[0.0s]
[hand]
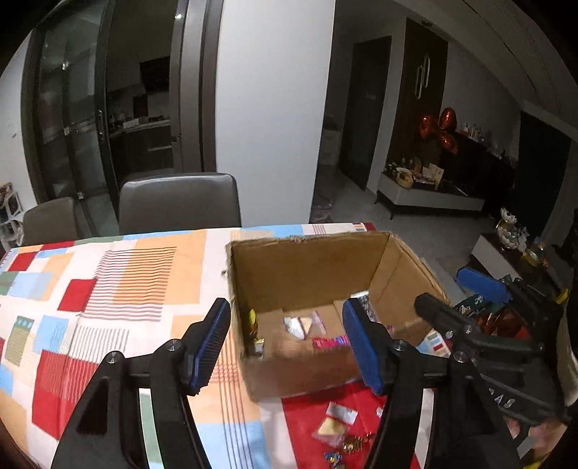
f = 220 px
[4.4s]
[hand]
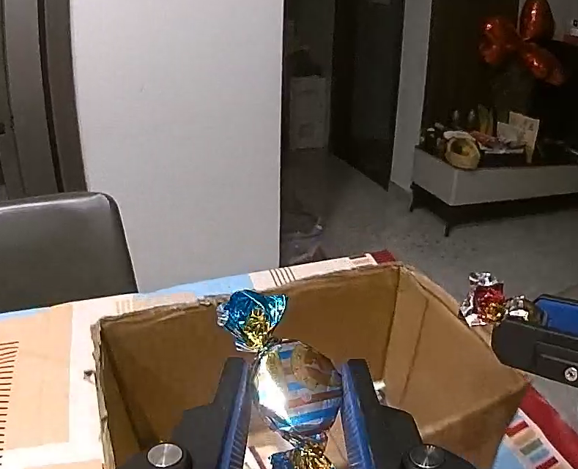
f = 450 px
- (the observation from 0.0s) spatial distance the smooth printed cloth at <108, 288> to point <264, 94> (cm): 110
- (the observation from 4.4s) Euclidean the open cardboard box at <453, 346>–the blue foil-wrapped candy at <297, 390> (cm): 22
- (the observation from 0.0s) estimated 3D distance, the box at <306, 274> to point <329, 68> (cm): 380
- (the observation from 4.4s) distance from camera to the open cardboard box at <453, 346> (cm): 30
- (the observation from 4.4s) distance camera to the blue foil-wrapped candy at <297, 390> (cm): 11
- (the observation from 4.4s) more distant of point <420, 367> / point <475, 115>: point <475, 115>
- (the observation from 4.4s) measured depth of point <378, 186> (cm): 294
